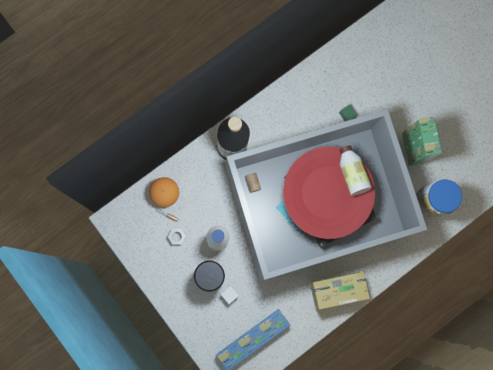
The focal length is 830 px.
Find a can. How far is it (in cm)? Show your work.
Location: (209, 276)
Opposite edges: (194, 275), (224, 275)
Apparent span = 224 - 194 = 30 px
Real span ≈ 7.1 cm
Depth = focal length · real span / apparent span = 830 · 7.1 / 30 = 196.4 cm
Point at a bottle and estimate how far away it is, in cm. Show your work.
Location: (232, 136)
Opposite edges: (217, 138), (248, 138)
Apparent span = 248 - 217 = 31 px
Real span ≈ 7.2 cm
Depth = focal length · real span / apparent span = 830 · 7.2 / 31 = 192.8 cm
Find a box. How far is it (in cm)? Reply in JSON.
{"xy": [421, 141], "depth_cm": 197.6}
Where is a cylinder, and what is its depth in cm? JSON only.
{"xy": [253, 183], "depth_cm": 208.0}
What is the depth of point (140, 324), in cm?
294.5
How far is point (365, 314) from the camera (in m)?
2.982
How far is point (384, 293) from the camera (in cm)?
299.4
